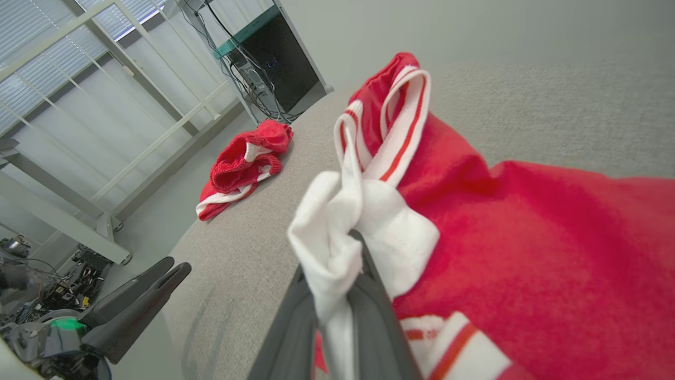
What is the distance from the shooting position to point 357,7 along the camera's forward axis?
72.2 cm

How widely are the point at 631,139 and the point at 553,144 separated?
4.0 centimetres

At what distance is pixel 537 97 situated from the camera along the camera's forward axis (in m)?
0.248

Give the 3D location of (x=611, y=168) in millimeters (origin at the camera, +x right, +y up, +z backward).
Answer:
(158, 12, -157)

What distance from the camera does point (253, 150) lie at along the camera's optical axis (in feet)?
1.132

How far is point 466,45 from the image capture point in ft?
2.006

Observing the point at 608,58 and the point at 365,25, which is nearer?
the point at 608,58

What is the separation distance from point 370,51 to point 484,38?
30.7cm

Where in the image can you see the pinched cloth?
(345,237)

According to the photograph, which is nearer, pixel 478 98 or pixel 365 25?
pixel 478 98

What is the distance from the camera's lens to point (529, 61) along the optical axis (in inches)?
12.42

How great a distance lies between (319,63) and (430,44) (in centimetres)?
40.1

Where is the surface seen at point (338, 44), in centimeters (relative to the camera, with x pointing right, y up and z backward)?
(0.2, 43.0, -85.2)

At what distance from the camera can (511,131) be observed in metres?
0.226

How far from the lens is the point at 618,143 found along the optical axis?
0.166 metres

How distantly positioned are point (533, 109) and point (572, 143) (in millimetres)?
63

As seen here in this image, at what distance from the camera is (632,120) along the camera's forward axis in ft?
0.571
